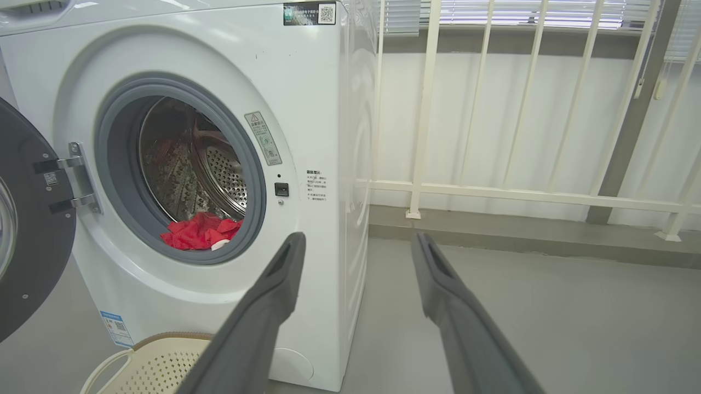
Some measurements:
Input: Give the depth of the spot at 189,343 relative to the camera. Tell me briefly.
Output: The spot at 189,343 sits about 0.522 meters away.
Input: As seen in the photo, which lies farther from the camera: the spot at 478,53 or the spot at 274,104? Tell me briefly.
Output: I'd go with the spot at 478,53.
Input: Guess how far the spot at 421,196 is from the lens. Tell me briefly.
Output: Maybe 1.148 meters.
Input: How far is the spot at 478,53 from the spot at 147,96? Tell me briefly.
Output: Looks like 0.988 meters.
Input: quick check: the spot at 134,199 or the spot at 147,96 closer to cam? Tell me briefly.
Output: The spot at 147,96, by the look of it.
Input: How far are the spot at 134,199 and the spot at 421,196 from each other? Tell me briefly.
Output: It's about 0.972 meters.
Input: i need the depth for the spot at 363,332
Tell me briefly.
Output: Maybe 0.662 meters.
